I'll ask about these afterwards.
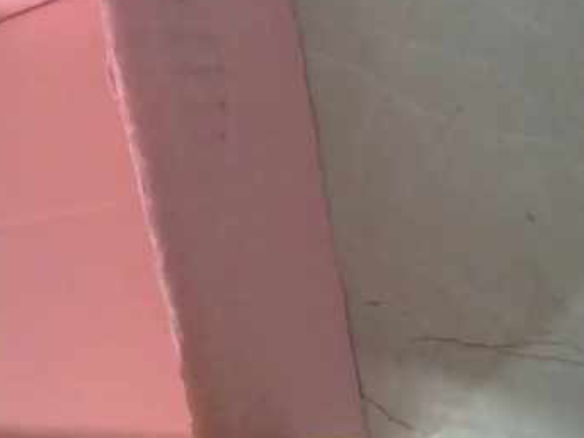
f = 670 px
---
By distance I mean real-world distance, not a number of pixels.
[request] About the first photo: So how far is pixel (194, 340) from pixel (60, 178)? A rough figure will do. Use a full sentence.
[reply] A straight line from pixel (194, 340) to pixel (60, 178) would be 7 centimetres long.
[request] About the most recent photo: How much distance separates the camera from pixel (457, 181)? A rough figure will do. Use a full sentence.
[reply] Looking through the camera, pixel (457, 181) is about 10 centimetres away.
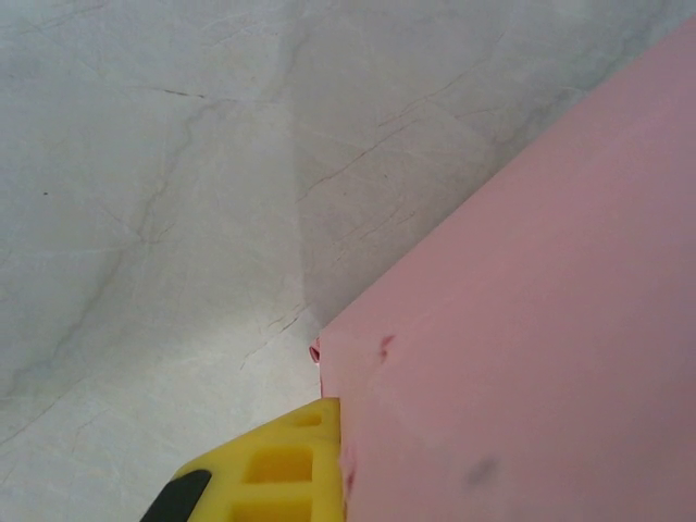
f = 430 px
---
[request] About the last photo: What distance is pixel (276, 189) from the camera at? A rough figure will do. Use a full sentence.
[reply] Seen from the camera, pixel (276, 189) lies at a depth of 19 centimetres.
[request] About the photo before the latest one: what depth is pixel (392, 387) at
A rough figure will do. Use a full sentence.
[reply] The camera is separated from pixel (392, 387) by 11 centimetres.
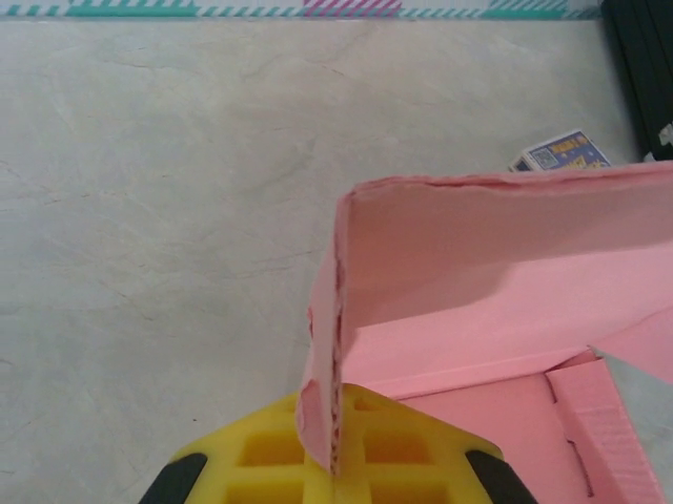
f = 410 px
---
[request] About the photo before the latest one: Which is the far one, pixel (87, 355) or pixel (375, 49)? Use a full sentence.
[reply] Ranking pixel (87, 355) and pixel (375, 49) by depth, the farther comes out as pixel (375, 49).
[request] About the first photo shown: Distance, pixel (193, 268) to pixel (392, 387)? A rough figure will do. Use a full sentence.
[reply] In the real scene, pixel (193, 268) and pixel (392, 387) are separated by 6 centimetres, point to point.
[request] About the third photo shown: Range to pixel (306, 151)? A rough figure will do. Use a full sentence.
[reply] The depth of pixel (306, 151) is 27 centimetres.
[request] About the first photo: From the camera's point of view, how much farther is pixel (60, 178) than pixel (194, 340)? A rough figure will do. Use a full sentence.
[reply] Pixel (60, 178) is more remote from the camera than pixel (194, 340) by 6 centimetres.
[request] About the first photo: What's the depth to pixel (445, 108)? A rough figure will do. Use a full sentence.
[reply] Seen from the camera, pixel (445, 108) lies at a depth of 10 centimetres.
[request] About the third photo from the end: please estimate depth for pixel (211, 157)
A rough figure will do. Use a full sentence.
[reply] The picture puts pixel (211, 157) at a depth of 8 centimetres.
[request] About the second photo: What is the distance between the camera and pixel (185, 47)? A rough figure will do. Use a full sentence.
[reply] Pixel (185, 47) is at a depth of 19 centimetres.
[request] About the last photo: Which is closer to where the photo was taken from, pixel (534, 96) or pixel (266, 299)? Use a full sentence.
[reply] Of pixel (266, 299) and pixel (534, 96), the one nearer the lens is pixel (266, 299).
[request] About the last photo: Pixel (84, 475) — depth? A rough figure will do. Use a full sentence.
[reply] The depth of pixel (84, 475) is 18 centimetres.
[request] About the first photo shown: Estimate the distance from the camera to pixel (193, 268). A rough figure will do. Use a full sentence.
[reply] From where the picture was taken, pixel (193, 268) is about 7 centimetres away.
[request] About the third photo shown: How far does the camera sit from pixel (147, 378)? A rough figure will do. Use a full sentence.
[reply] The z-distance from the camera to pixel (147, 378) is 20 centimetres.
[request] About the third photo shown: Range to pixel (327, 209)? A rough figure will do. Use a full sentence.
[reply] Looking through the camera, pixel (327, 209) is about 25 centimetres away.
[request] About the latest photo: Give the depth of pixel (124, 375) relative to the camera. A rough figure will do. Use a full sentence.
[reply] Pixel (124, 375) lies at roughly 20 centimetres from the camera.
